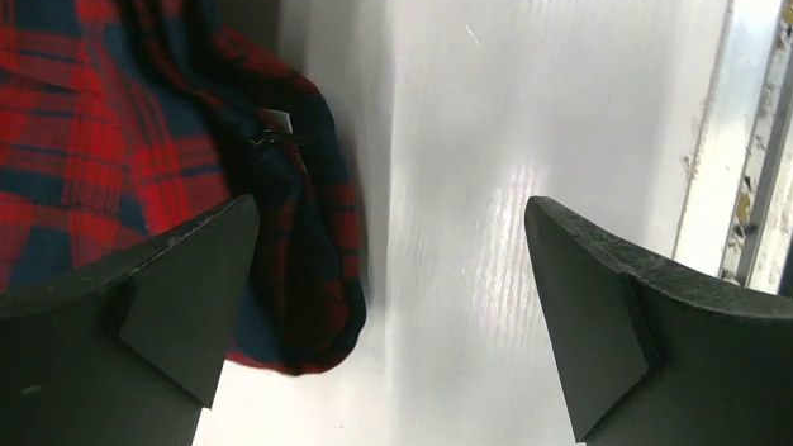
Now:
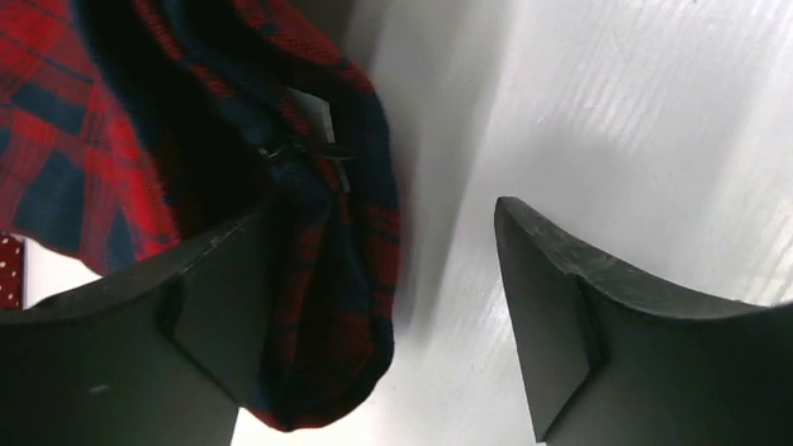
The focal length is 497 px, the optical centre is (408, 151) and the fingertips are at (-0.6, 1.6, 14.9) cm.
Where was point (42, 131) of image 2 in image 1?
[22, 211]
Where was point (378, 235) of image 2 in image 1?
[337, 209]
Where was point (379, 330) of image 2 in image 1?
[346, 288]
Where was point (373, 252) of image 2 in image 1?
[335, 224]
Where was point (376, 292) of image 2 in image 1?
[343, 254]
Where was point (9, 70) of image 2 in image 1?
out of view
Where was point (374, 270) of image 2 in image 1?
[338, 238]
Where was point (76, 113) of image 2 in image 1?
[55, 184]
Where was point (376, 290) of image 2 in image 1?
[343, 253]
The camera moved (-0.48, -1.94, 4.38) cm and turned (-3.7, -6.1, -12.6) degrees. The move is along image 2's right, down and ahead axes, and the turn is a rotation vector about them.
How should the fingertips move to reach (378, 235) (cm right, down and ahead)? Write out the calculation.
Same point in image 1: (337, 209)
Lens distortion: small
Without the rotation = (337, 209) rotated by (3.7, 6.1, 12.6) degrees = (383, 166)
Parallax in y = 166 - 235 = -69 px
Pixels from centre = 166 - 151 = 15 px
Depth = (focal length × move down - pixels from centre × move ahead) / parallax = (497 × (-1.94) - 15 × 4.38) / (-69) = (-964.18 - 65.7) / (-69) = -1029.88 / (-69) = 14.9 cm
Right of the camera = (x - centre x) × depth / focal length = (378 - 408) × 14.9 / 497 = -0.9 cm
Down from the camera = (y - centre y) × depth / focal length = (235 - 151) × 14.9 / 497 = 2.5 cm
From the fingertips = (right, down, depth) - fingertips = (-0.9, 2.5, 14.9) - (-0.6, 1.6, 14.9) = (-0.3, 0.9, 0.0) cm
Is that point where the fingertips would close? yes
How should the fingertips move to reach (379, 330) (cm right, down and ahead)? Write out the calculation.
Same point in image 1: (346, 288)
Lens distortion: small
Without the rotation = (346, 288) rotated by (3.7, 6.1, 12.6) degrees = (375, 242)
Parallax in y = 242 - 330 = -88 px
Pixels from centre = 242 - 151 = 91 px
Depth = (focal length × move down - pixels from centre × move ahead) / parallax = (497 × (-1.94) - 91 × 4.38) / (-88) = (-964.18 - 398.58) / (-88) = -1362.76 / (-88) = 15.5 cm
Right of the camera = (x - centre x) × depth / focal length = (379 - 408) × 15.5 / 497 = -0.9 cm
Down from the camera = (y - centre y) × depth / focal length = (330 - 151) × 15.5 / 497 = 5.6 cm
From the fingertips = (right, down, depth) - fingertips = (-0.9, 5.6, 15.5) - (-0.6, 1.6, 14.9) = (-0.3, 4.0, 0.6) cm
Is that point where the fingertips would close? no
